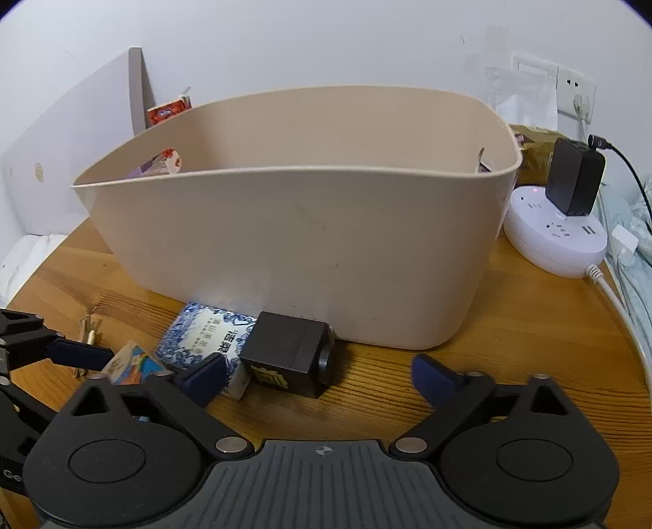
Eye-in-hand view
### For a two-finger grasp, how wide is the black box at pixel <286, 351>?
approximately 0.047 m

